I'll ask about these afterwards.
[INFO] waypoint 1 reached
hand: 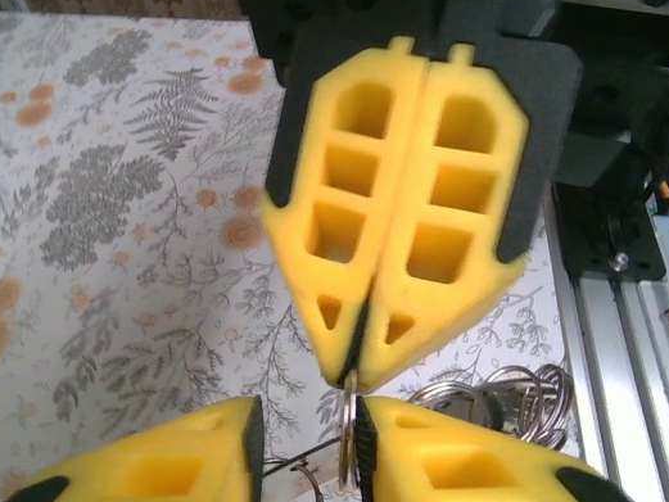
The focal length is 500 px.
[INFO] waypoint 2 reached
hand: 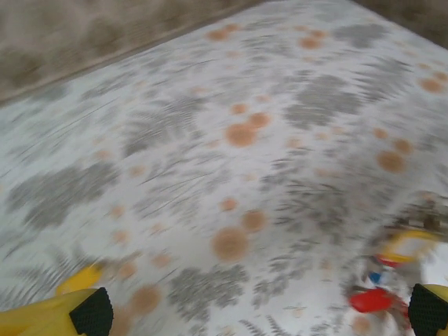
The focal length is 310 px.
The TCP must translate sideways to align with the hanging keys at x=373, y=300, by 12.5 cm right.
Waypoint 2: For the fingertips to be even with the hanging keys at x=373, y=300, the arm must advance 16.9 cm.
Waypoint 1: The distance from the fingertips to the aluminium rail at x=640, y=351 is 35.2 cm.
